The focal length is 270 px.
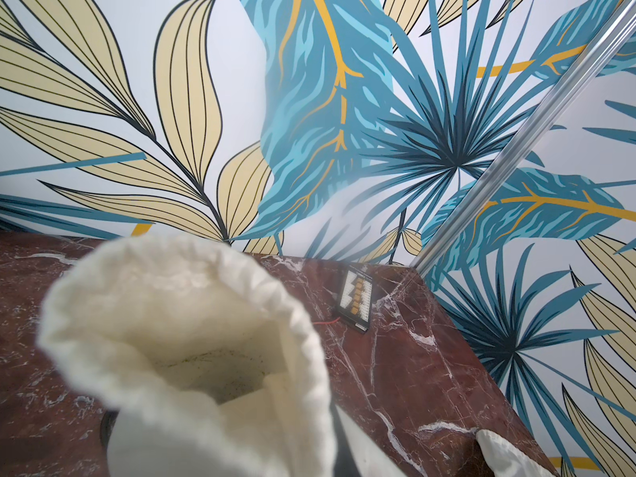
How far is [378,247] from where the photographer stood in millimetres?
687

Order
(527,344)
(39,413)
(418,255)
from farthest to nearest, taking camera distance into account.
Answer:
(418,255)
(527,344)
(39,413)

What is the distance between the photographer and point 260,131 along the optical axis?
400 mm

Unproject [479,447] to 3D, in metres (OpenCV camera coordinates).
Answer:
(0.256, 0.310, 0.436)

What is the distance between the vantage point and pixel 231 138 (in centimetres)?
39.1

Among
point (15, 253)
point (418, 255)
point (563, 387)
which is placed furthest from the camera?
point (418, 255)

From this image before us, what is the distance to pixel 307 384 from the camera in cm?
7.4

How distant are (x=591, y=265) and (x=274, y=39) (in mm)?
635

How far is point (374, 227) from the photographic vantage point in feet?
2.085

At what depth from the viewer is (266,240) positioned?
538 millimetres

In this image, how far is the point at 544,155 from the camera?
57.5cm

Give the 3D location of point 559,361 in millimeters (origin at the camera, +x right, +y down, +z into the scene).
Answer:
(457, 219, 528)

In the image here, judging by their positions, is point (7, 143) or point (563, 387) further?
point (563, 387)

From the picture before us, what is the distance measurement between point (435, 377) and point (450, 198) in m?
0.387

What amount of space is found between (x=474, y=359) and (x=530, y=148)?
1.450 feet

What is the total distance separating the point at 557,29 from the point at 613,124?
18.5 cm

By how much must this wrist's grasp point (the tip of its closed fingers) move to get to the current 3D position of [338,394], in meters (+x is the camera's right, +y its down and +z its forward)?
(0.034, 0.163, 0.298)

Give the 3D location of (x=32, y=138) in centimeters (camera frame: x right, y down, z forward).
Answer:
(-34.2, -11.2, 30.4)

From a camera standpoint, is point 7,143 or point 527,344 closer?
point 7,143

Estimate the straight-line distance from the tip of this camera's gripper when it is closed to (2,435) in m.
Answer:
0.327

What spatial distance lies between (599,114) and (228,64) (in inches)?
25.74

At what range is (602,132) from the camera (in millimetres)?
506

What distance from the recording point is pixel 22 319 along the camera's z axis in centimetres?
28.9

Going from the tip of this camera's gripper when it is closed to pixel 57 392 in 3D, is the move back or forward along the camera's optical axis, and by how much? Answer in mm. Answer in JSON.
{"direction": "forward", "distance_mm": 165}

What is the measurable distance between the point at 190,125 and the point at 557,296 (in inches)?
27.87

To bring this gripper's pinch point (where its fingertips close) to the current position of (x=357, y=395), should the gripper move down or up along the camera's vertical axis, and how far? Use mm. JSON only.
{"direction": "down", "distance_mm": 171}
